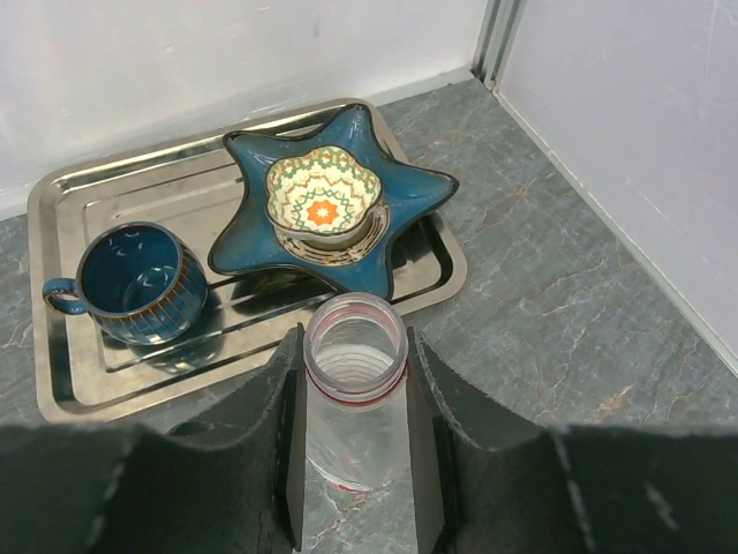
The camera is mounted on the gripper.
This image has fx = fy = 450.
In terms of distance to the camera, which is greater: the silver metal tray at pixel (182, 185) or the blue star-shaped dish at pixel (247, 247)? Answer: silver metal tray
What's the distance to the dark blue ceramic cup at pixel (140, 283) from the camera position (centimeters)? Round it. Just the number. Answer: 37
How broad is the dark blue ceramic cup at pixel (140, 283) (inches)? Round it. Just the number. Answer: 3
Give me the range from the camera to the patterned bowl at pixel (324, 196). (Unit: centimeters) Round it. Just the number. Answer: 40
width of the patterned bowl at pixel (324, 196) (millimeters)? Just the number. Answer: 94
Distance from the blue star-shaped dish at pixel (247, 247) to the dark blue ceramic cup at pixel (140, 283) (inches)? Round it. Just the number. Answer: 4
